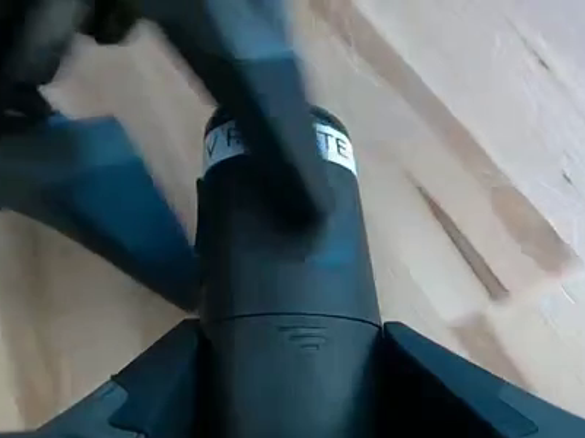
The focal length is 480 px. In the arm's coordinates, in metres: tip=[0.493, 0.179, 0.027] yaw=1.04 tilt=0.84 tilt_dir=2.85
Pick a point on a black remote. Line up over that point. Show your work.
Black remote: pixel (288, 278)
Going straight down, the gripper lands at: (305, 345)
Error right in the image ≈ 0.000 m
Error up in the image ≈ 0.008 m
Image right, in the arm's axes = (cos(yaw), sin(yaw)) = (cos(1.04), sin(1.04)) = (0.506, 0.862)
Image up, in the arm's axes = (-sin(yaw), cos(yaw)) = (-0.862, 0.506)
Move = error right · image right + error up · image up = 0.000 · (0.506, 0.862) + 0.008 · (-0.862, 0.506) = (-0.007, 0.004) m
New position = tip + move = (0.493, 0.179) + (-0.007, 0.004) = (0.486, 0.183) m
Length of the move = √((-0.007)² + 0.004²) = 0.008 m
Lined up already (within 0.02 m)? 0.008 < 0.02, so yes
